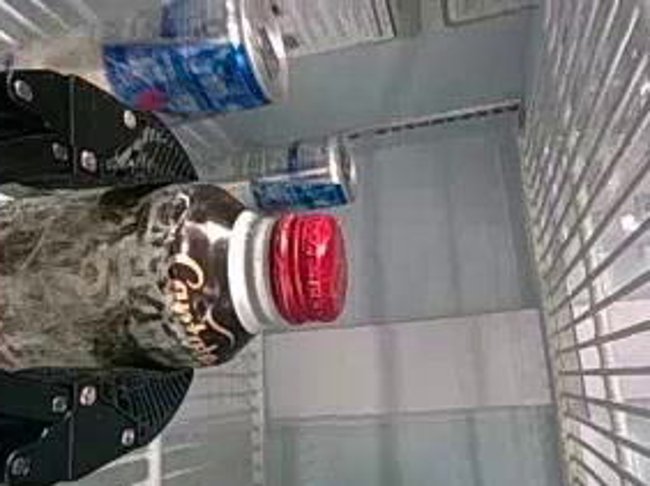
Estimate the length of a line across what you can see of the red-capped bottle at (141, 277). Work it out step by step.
Physical size ≈ 5.1 cm
Edges: (141, 187), (141, 367)
Apparent size = 367 - 187 = 180 px
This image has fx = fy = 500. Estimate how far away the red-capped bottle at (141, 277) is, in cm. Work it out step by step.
Depth = focal length * physical size / apparent size = 500 * 5.1 / 180 = 14.2 cm
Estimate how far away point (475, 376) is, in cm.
44.6
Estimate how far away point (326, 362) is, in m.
0.49
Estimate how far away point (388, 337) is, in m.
0.47
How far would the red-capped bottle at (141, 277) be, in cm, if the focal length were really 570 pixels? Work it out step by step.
Depth = focal length * physical size / apparent size = 570 * 5.1 / 180 = 16.1 cm
